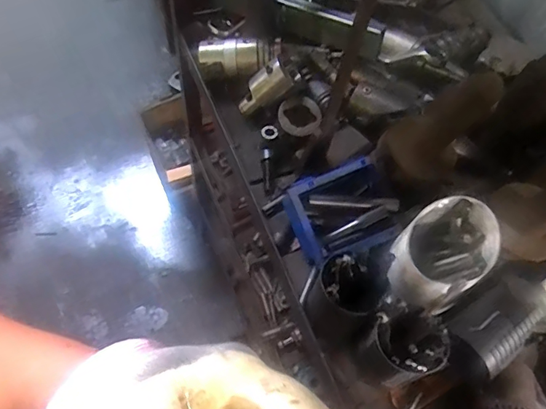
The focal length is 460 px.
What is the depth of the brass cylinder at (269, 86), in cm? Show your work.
Edge pixels: (239, 110), (294, 64)
Actual span ≈ 10.8 cm
Apparent span = √((294 − 239)² + (110 − 64)²) = 72 px
Depth = focal length × actual span ÷ apparent span = 460 × 10.8 ÷ 72 = 69.0 cm
